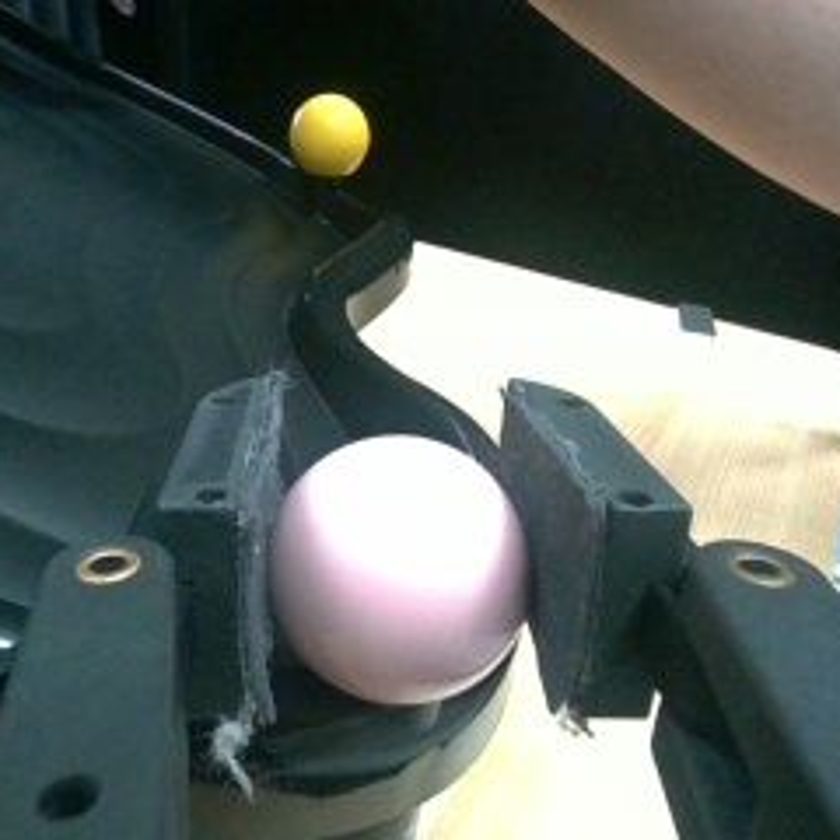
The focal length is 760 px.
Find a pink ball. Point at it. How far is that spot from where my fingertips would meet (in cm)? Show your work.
Where the fingertips would meet: at (383, 471), depth ≈ 11.4 cm
Pink ball: at (397, 540), depth ≈ 8.9 cm
Ahead = object depth - fingertip depth = 8.9 - 11.4 = -2.5 cm
Right of the fingertips ≈ 0.0 cm
Down from the fingertips ≈ 0.7 cm
Distance = √(ahead² + right² + down²) = √((-2.5)² + 0.0² + 0.7²) = 2.6 cm
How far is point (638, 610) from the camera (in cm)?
7.7
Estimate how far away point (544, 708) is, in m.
0.23
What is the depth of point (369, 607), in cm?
8.7
